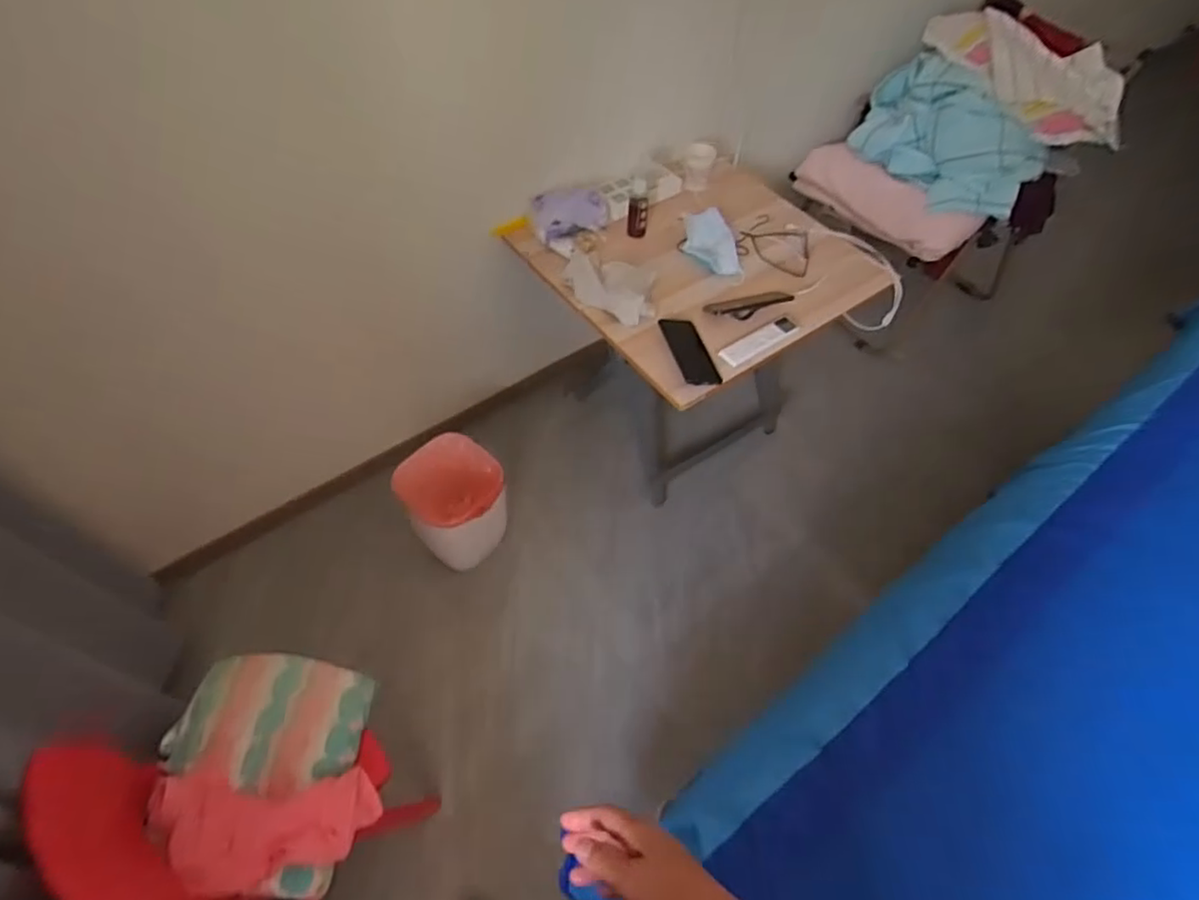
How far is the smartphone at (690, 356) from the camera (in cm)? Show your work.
Edge pixels: (672, 318), (705, 385)
Physical size across the view ~ 13.7 cm
Size in pixels = sqrt((705 - 672)**2 + (385 - 318)**2) = 75 px
Focal length ~ 660 px
Depth = focal length * physical size / size in pixels = 660 * 13.7 / 75 = 120.6 cm
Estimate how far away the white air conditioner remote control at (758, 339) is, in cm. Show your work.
Edge pixels: (724, 363), (795, 324)
Physical size across the view ~ 15.3 cm
Size in pixels = sqrt((795 - 724)**2 + (363 - 324)**2) = 81 px
Depth = focal length * physical size / size in pixels = 660 * 15.3 / 81 = 124.7 cm
